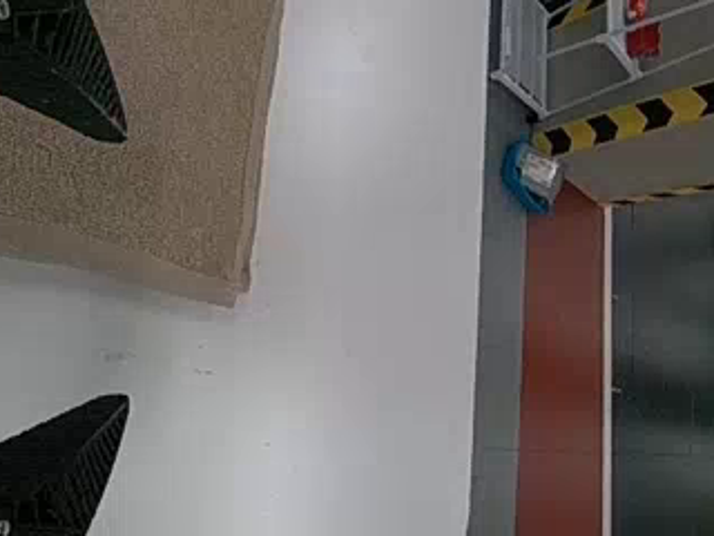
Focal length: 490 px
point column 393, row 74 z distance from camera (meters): 0.418
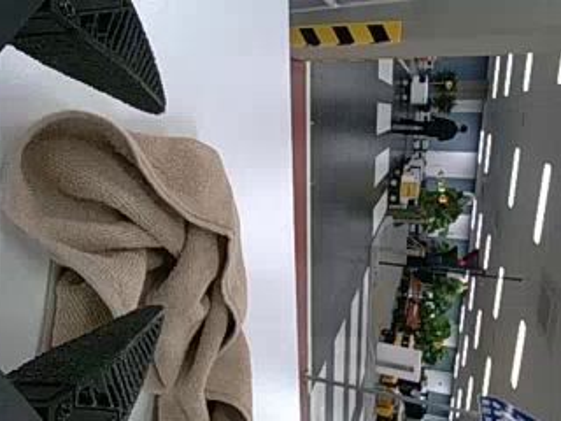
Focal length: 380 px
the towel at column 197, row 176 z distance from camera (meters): 0.288
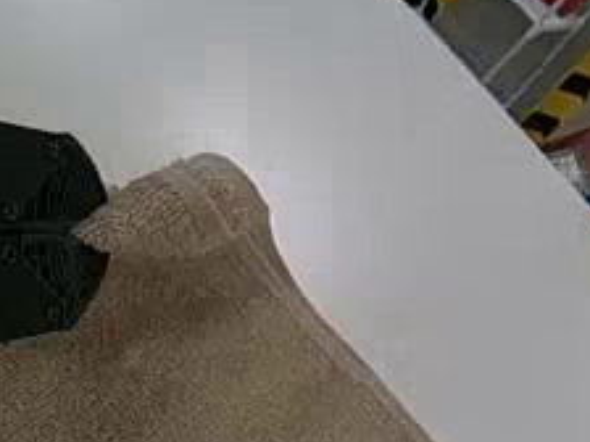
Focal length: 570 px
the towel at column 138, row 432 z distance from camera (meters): 0.206
